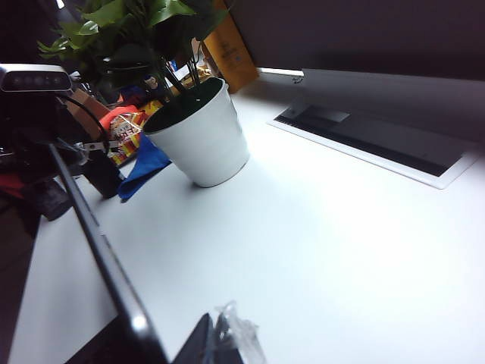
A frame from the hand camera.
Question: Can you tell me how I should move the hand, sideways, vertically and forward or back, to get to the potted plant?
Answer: The arm brings its fingertips to the potted plant by translating the gripper 5.7 inches to the left, 0.3 inches up and 14.6 inches forward.

